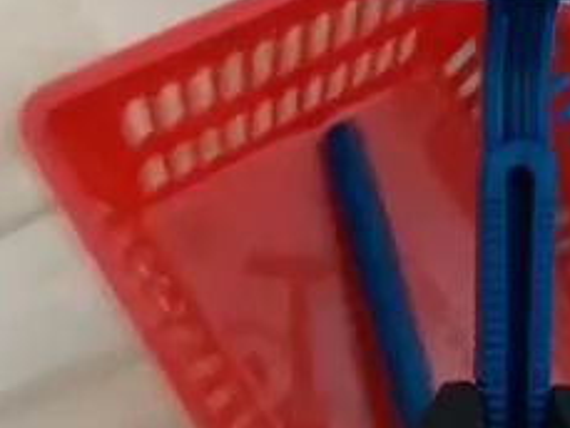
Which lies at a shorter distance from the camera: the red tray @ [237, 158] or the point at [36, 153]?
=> the point at [36, 153]
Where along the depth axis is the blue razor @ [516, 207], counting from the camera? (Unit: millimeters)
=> 104 mm
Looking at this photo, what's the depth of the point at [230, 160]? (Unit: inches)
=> 7.9 in
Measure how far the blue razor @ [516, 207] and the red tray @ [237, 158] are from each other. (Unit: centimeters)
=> 10.8 cm
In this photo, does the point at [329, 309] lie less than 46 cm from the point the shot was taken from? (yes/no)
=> yes
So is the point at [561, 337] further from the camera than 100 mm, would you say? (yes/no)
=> yes
